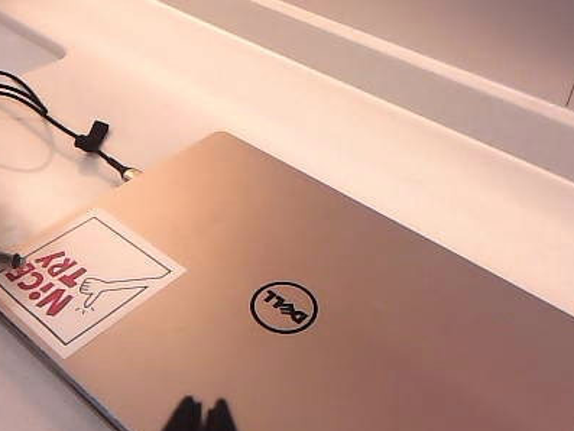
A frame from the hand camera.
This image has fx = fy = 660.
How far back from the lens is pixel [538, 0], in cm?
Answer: 50.0 cm
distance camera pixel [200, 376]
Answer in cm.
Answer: 35.6 cm
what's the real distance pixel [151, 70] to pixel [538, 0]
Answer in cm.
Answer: 35.9 cm
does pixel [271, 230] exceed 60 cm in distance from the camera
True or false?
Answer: false
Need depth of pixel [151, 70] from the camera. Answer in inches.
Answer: 25.4 in
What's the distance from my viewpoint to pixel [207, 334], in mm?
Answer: 377 mm
